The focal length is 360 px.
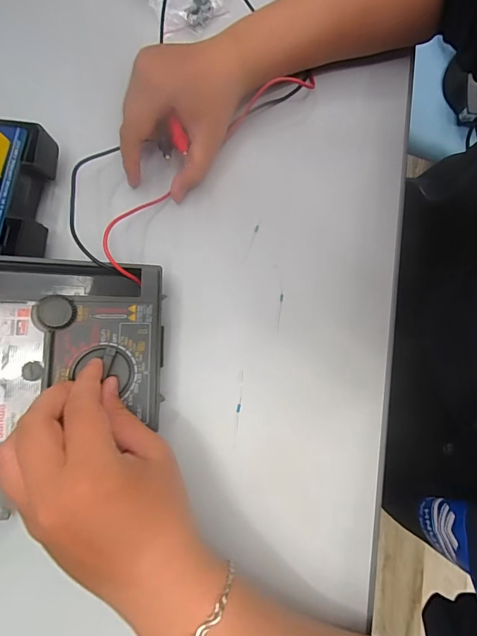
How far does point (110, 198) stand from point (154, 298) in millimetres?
109

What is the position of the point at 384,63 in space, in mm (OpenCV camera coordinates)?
(134, -234, 294)

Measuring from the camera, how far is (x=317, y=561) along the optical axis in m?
0.28

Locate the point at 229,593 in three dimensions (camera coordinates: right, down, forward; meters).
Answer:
(-0.003, 0.147, 0.209)

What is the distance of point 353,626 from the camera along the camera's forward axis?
0.879 feet

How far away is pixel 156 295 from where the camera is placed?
27.4 cm

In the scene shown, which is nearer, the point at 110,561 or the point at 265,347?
the point at 110,561

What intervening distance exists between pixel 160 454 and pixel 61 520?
0.191 ft

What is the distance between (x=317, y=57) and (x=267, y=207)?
136 millimetres

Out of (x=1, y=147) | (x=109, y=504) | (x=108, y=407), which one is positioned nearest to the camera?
(x=109, y=504)

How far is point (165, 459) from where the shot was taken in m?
0.23

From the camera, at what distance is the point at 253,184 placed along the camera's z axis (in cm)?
30.5

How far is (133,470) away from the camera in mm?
207

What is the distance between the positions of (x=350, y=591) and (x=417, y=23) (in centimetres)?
45.3

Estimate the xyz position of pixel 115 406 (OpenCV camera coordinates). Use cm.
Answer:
(-7.6, 5.4, 24.3)

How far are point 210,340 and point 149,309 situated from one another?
0.187ft

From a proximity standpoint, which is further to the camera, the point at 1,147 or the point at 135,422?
the point at 1,147

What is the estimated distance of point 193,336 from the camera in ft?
0.99

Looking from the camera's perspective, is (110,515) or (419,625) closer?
(110,515)

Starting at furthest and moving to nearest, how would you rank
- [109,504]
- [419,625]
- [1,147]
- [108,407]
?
[419,625] → [1,147] → [108,407] → [109,504]

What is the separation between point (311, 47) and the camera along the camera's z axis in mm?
277

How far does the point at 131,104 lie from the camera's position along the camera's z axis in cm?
26.3

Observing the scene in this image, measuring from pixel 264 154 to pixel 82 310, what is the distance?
7.69 inches
